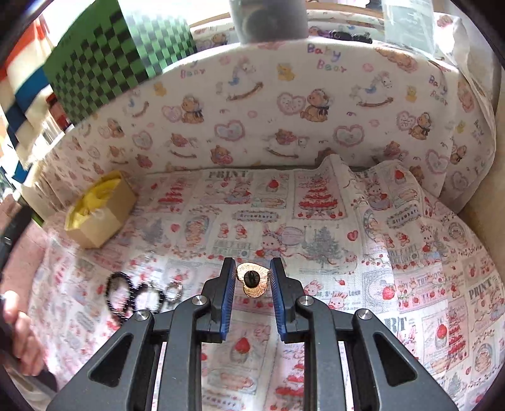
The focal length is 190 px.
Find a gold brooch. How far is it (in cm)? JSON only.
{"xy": [251, 274], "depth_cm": 12.2}
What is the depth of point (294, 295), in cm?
8.4
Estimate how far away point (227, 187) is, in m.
0.23
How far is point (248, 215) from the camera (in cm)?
19.1
